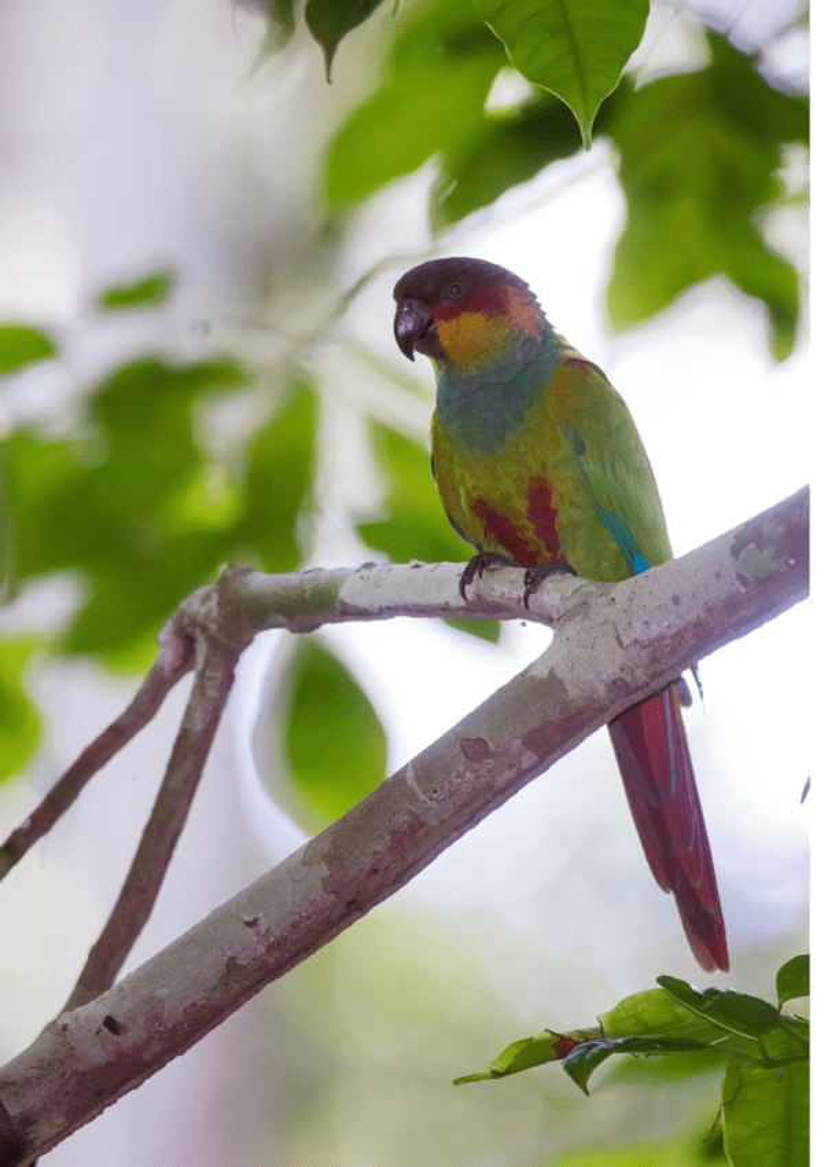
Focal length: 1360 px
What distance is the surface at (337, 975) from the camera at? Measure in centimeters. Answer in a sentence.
From where the picture was taken, the surface at (337, 975) is about 45.5 centimeters away.
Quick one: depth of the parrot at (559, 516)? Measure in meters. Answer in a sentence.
Along the camera's viewing axis, the parrot at (559, 516) is 0.477 meters out.
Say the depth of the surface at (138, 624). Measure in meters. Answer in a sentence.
From where the picture was taken, the surface at (138, 624) is about 0.481 meters away.
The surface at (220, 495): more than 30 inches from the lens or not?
no
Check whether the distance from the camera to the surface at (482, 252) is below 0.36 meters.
no
